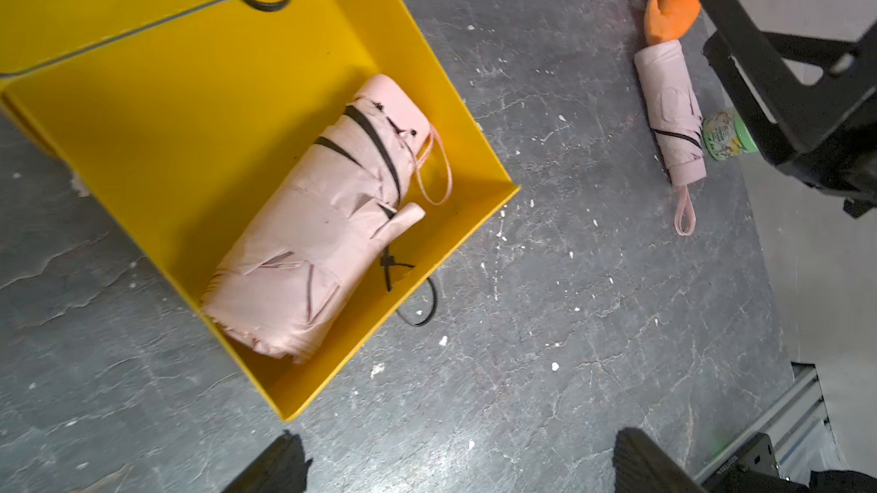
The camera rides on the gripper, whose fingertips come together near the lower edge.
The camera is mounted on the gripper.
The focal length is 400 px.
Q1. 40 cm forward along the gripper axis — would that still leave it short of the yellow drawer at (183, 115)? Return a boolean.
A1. false

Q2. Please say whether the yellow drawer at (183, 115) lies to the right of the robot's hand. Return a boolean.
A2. false

